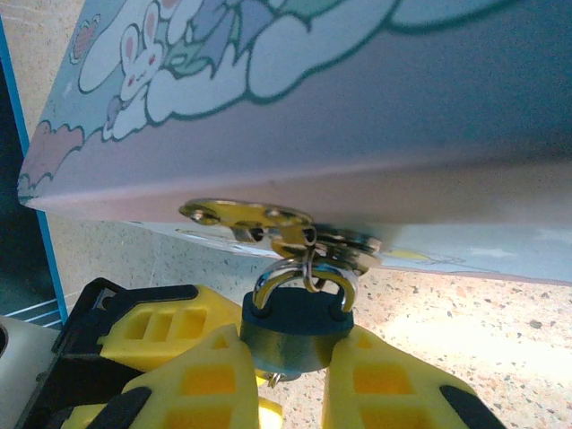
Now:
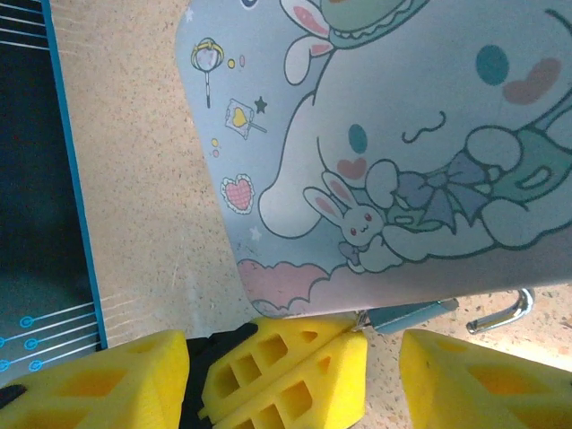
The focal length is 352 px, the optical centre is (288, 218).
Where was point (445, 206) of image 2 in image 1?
moved
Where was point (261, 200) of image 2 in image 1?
moved
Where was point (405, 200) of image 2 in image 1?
moved
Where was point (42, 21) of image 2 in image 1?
out of view
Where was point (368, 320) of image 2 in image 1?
moved
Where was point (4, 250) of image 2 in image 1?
out of view
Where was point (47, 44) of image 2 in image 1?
out of view
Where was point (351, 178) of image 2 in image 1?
moved
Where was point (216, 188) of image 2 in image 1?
moved
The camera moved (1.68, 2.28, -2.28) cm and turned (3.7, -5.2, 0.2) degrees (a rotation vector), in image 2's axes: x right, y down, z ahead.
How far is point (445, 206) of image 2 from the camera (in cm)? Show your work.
Same point in image 1: it moved, so can't triangulate
Depth by eye: about 8.0 cm
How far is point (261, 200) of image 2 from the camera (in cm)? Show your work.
Same point in image 1: it moved, so can't triangulate
Depth by eye: about 12.4 cm
